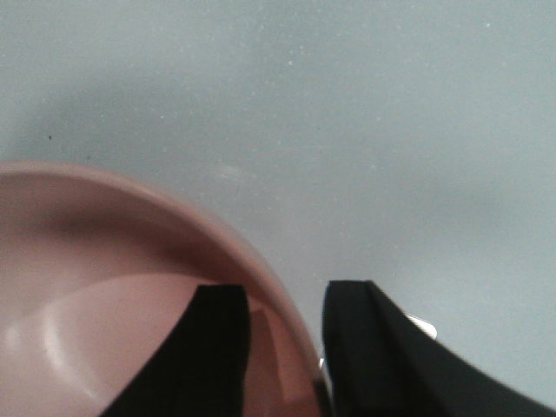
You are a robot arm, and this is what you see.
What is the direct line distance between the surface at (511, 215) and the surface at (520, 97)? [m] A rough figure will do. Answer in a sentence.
From the surface at (511, 215) to the surface at (520, 97) it is 0.04 m.
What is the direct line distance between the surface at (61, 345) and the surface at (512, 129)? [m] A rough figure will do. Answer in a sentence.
From the surface at (61, 345) to the surface at (512, 129) it is 0.17 m.
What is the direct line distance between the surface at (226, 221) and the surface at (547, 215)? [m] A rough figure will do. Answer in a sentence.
From the surface at (226, 221) to the surface at (547, 215) it is 0.11 m.
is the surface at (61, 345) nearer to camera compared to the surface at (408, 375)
No
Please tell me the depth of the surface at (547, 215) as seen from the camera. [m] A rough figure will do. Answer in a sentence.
From the lens, the surface at (547, 215) is about 0.14 m away.
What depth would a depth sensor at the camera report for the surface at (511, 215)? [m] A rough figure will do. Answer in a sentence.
Along the camera's viewing axis, the surface at (511, 215) is 0.15 m out.
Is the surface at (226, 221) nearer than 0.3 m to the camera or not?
Yes
